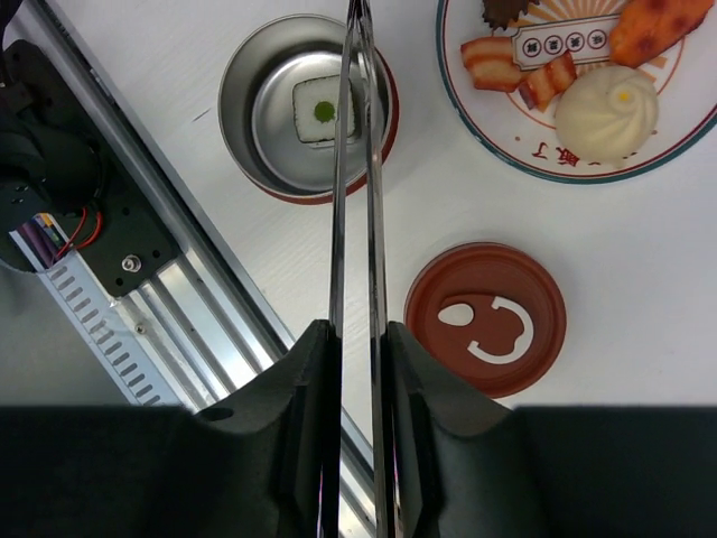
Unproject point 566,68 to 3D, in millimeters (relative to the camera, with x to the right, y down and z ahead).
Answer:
(131, -132, 279)

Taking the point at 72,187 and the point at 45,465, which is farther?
the point at 72,187

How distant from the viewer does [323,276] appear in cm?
34.0

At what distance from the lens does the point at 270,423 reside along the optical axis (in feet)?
0.210

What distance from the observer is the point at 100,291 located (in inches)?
14.12

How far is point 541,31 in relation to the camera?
0.294 m

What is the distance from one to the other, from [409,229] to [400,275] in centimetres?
3.5

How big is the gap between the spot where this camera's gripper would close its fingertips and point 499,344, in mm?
196

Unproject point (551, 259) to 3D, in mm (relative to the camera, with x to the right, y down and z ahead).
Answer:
(138, -11, 320)

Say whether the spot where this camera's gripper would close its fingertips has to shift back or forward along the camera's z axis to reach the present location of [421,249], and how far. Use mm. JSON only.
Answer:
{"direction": "forward", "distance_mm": 179}

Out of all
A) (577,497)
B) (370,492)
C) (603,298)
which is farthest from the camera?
(370,492)

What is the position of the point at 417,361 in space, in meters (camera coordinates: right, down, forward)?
(0.013, 0.021, 0.105)

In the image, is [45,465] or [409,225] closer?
[45,465]

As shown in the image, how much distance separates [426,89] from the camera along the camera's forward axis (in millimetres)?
311

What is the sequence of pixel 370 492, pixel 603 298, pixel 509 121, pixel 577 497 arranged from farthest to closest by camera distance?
pixel 370 492, pixel 603 298, pixel 509 121, pixel 577 497

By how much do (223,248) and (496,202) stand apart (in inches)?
8.38

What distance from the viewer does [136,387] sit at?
368 mm

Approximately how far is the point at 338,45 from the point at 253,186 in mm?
118

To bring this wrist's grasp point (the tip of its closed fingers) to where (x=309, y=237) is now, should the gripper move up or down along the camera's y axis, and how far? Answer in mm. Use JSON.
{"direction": "up", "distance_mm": 47}

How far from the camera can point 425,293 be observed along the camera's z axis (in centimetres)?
31.8

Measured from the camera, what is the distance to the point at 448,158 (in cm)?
31.7

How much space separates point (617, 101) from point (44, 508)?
311 millimetres

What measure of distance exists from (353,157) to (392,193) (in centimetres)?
4.5

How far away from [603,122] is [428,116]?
113mm

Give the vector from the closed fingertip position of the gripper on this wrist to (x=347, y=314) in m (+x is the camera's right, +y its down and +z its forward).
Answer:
(-0.010, 0.012, 0.193)

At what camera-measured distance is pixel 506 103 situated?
301mm

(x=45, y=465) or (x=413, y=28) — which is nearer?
(x=45, y=465)
